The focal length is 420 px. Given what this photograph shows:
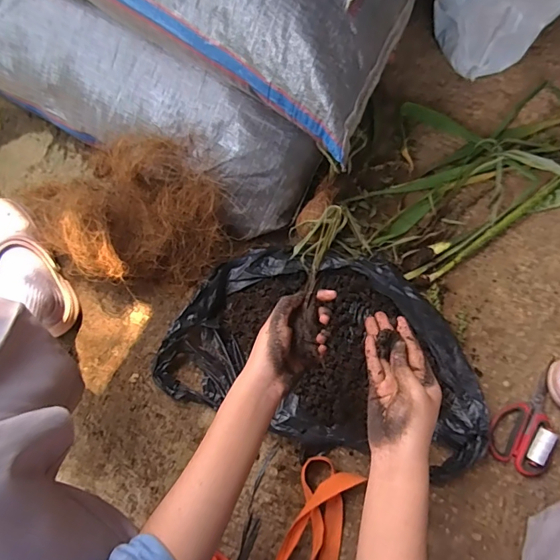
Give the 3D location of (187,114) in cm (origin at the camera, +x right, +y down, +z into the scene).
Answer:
(-14.6, -26.1, 68.7)

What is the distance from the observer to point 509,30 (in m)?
0.81

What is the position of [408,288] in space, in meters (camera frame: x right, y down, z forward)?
(0.210, 0.016, 0.688)

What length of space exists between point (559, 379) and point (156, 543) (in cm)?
59.9

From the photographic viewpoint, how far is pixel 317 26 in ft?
1.72

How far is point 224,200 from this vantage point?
2.276 ft

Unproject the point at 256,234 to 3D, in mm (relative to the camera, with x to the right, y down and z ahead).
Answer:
(-41, -77, 742)

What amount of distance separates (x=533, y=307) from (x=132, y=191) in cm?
68.5

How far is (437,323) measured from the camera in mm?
665

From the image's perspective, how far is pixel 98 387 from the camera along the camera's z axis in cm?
67.4

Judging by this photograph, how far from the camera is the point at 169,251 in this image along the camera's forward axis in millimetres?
689

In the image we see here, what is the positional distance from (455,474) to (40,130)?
97.4 centimetres

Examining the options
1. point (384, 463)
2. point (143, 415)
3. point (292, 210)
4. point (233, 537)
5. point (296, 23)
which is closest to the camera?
point (384, 463)

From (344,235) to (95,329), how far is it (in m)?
0.46

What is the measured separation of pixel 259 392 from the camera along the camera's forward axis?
0.43 metres

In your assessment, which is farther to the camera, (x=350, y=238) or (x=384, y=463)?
(x=350, y=238)

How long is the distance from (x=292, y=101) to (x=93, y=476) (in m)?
0.61

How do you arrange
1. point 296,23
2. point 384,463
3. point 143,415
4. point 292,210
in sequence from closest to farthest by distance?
point 384,463 < point 296,23 < point 143,415 < point 292,210

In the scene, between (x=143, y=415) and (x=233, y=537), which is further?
(x=143, y=415)

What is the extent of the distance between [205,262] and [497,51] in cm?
69.7

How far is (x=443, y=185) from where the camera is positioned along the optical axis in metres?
0.78

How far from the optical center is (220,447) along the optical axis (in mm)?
417

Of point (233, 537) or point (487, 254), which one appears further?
point (487, 254)
